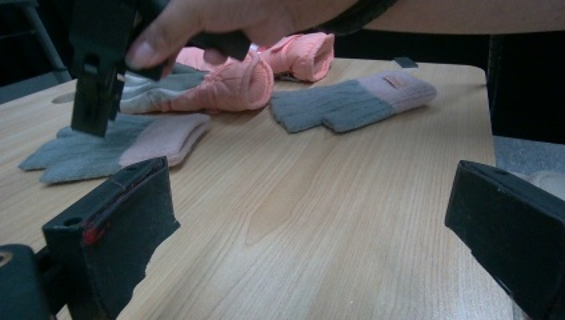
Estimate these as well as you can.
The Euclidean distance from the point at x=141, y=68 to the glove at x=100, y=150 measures 9 cm.
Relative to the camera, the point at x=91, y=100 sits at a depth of 21 cm.
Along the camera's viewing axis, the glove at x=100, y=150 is 26 cm out.
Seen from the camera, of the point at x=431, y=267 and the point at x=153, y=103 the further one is the point at x=153, y=103.
